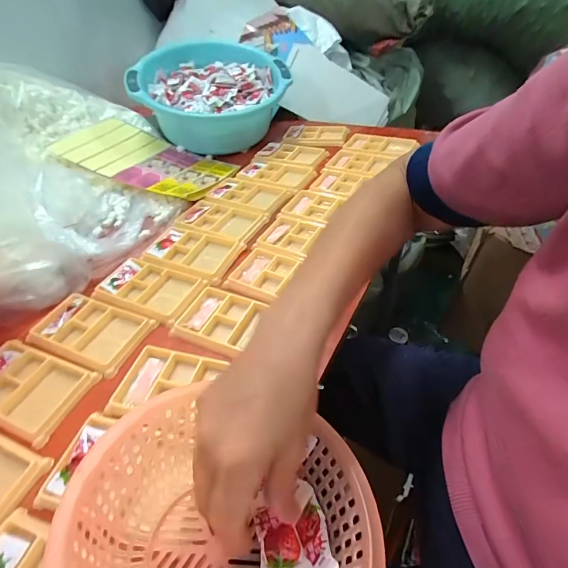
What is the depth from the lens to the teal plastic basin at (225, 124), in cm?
72.4
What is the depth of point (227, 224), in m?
0.535
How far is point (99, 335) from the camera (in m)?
0.400
